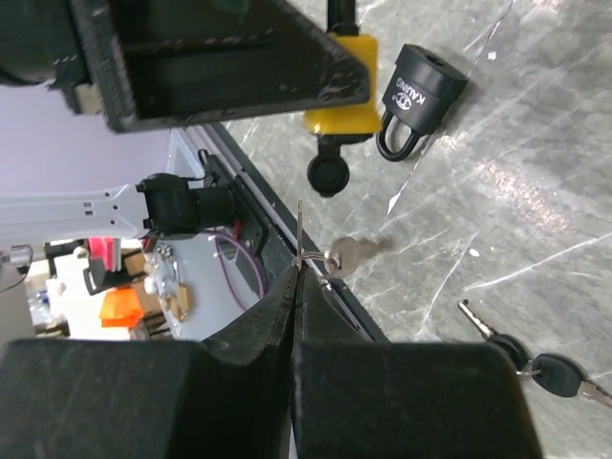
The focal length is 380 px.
Query: If you push the black padlock toward the centre of the photo, on which side of it are you, right or left?
Result: right
Query: If a background remover erased everything farther away than the nearer of the black padlock and the yellow lock, would the black padlock survive?
Result: no
Query: Which statement about distance from the camera is true: the yellow lock is nearer or the black padlock is nearer?
Result: the yellow lock is nearer
Query: Suppose a fan blew on the black padlock from the side that faces the centre of the picture. Which way would it get pushed, left or right?
Result: right
Query: If someone viewed this photo upside down, would the black padlock look higher than the silver key at (349, 252) to them?
Result: no
Query: Taking the top-left corner as the origin, which would have the maximum y pixel coordinate, the yellow lock or the silver key at (349, 252)?
Result: the silver key
